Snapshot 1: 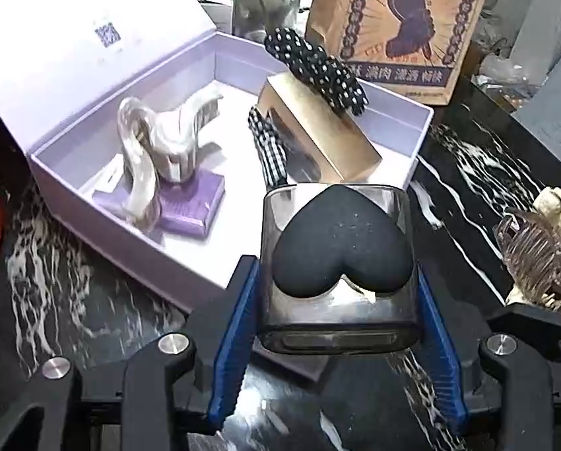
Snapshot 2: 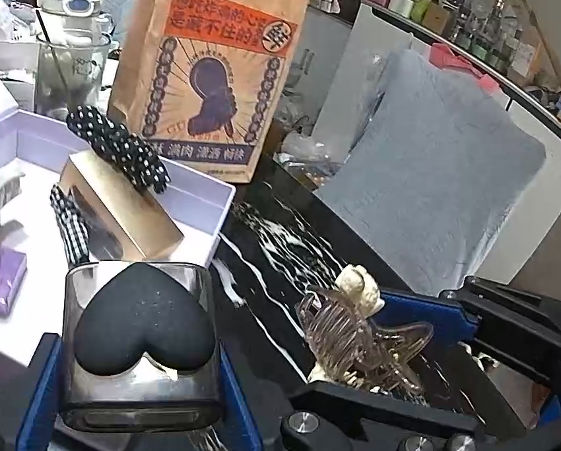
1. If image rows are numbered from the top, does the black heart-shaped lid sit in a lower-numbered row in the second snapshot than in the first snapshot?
no
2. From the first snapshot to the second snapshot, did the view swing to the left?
no
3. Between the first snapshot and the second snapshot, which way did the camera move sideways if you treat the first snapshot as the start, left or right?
right
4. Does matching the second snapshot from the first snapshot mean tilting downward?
no
